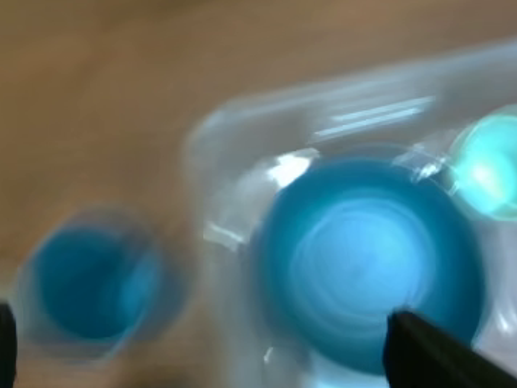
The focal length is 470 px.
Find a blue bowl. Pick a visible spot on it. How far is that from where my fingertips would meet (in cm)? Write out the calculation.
Where the fingertips would meet: at (200, 325), depth ≈ 9.5 cm
Blue bowl: at (369, 252), depth ≈ 40.8 cm
Ahead = object depth - fingertip depth = 40.8 - 9.5 = 31.3 cm
Right of the fingertips ≈ 14.3 cm
Down from the fingertips ≈ 4.7 cm
Distance = √(ahead² + right² + down²) = √(31.3² + 14.3² + 4.7²) = 34.7 cm
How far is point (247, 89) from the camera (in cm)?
50.6
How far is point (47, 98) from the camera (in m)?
0.559
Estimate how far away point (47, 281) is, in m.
0.343
